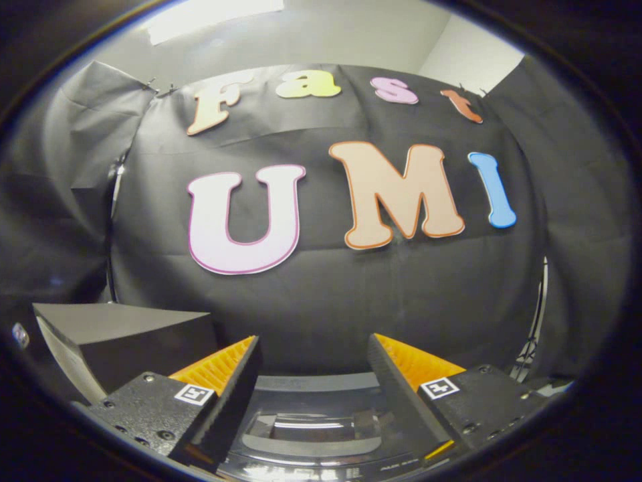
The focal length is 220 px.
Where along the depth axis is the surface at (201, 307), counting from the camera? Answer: 0.225 meters
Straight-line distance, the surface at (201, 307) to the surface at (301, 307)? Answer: 0.123 meters
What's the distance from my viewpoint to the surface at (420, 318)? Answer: 0.221 meters
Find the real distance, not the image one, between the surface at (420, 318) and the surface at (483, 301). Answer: 0.100 meters
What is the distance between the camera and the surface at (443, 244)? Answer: 0.239 meters
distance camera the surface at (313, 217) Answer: 0.252 meters
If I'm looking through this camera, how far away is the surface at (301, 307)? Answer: 0.225 meters
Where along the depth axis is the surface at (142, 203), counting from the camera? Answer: 0.245 meters
